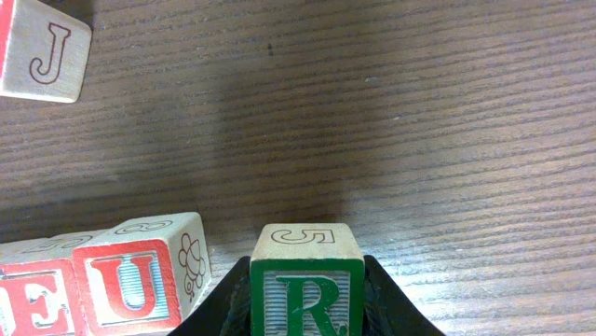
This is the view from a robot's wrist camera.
The camera sees point <283, 217> at a depth of 0.12 metres.
Between point <77, 60> and point <255, 141>, the distance is 0.07 metres.
In this image, the depth of point <77, 60> is roughly 0.11 metres.
The camera sees point <255, 141> at a depth of 0.12 metres.
Measured from the camera, point <197, 300> is 0.11 metres away.
The distance separating point <22, 319> and point <61, 21> is roughly 0.10 metres.
